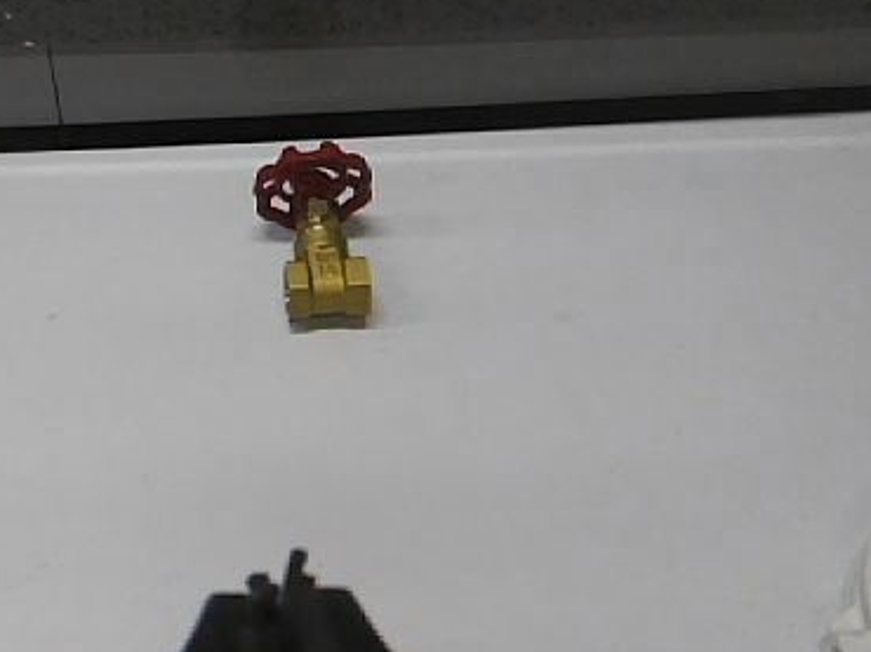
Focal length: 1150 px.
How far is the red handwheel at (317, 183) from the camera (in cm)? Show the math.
Actual span ≈ 5.0 cm
Edges: (254, 192), (371, 176)
Apparent span = √((371 - 254)² + (192 - 176)²) = 118 px
Distance from the camera = focal length × actual span / apparent span = 1150 × 5.0 / 118 = 48.7 cm
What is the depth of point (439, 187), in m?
0.539
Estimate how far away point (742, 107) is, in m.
0.579
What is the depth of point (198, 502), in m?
0.417
